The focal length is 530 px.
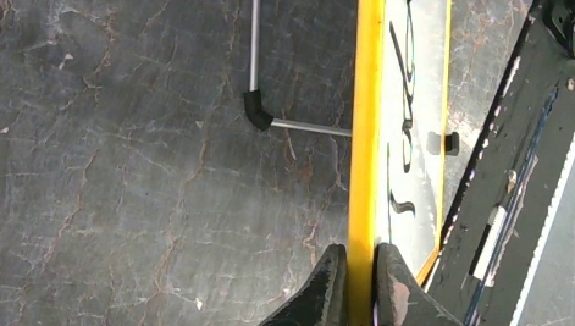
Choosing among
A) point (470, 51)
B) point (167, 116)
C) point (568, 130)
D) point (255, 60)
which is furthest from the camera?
point (568, 130)

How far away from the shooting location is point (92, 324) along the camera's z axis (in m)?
0.292

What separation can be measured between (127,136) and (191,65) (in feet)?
0.180

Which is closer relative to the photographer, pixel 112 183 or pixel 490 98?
pixel 112 183

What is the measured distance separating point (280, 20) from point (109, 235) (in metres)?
0.167

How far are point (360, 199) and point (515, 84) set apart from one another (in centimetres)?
39.9

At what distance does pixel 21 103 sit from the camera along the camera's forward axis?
28.0 centimetres

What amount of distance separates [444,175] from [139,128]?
24.0 centimetres

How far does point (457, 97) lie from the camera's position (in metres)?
0.427

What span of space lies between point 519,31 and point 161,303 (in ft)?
1.262

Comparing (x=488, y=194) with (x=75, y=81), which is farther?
(x=488, y=194)

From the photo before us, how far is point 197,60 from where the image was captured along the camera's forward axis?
1.059ft

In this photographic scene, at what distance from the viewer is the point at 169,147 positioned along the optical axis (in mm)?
314

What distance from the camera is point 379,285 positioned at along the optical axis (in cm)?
10.9

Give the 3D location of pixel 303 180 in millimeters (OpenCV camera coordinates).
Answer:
(12, 12, 355)

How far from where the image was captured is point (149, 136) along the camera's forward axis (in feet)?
1.011

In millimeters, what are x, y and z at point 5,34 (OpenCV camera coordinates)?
(-133, -61, 278)

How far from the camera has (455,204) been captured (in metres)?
0.424

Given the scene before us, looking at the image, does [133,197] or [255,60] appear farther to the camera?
[255,60]

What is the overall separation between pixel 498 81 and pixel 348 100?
168mm

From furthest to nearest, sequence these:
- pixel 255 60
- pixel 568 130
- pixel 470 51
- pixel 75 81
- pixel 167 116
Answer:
1. pixel 568 130
2. pixel 470 51
3. pixel 255 60
4. pixel 167 116
5. pixel 75 81

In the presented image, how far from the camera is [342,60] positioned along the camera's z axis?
0.373 m

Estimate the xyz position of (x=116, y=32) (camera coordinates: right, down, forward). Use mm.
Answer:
(-89, -69, 302)
